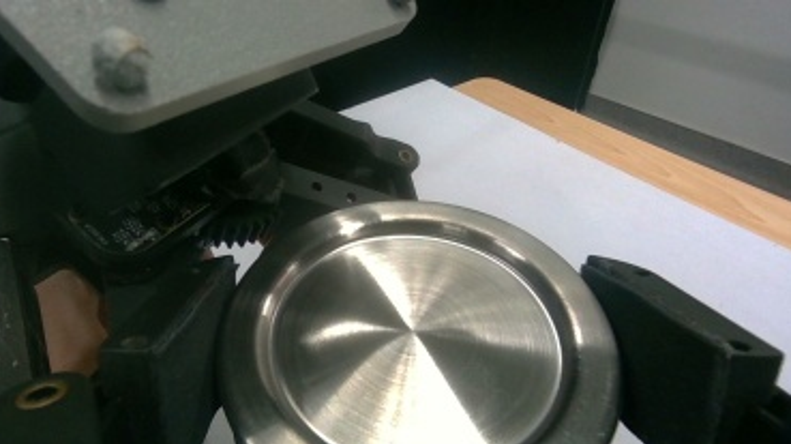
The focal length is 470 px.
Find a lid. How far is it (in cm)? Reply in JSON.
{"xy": [419, 365], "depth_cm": 7.6}
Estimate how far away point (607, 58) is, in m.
1.728
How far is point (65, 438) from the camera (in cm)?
5.1
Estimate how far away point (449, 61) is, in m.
1.254
